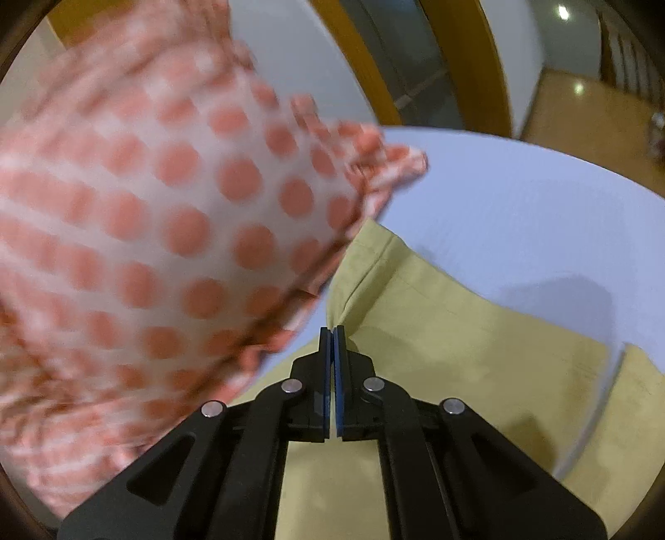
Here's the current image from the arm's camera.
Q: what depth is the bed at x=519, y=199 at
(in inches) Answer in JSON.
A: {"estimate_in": 5.9}
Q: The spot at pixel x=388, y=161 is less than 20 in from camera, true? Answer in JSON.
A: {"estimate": true}
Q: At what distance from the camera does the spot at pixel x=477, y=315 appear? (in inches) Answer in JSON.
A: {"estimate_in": 5.0}
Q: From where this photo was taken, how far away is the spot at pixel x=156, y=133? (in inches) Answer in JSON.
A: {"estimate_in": 5.1}
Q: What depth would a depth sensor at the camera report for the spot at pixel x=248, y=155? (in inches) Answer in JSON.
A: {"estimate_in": 6.3}
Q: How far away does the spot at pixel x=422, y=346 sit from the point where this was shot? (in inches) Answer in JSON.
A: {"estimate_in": 5.2}
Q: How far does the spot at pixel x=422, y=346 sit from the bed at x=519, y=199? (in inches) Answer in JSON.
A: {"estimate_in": 5.2}
